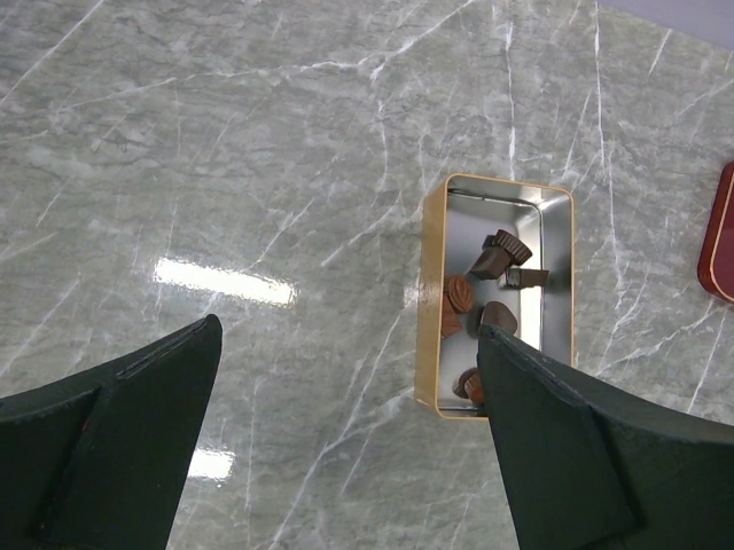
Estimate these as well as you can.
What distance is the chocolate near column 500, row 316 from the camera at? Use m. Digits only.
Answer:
0.378
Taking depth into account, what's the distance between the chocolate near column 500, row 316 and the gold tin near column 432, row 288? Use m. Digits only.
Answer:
0.067
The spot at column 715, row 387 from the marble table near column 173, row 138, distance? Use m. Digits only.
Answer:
0.554
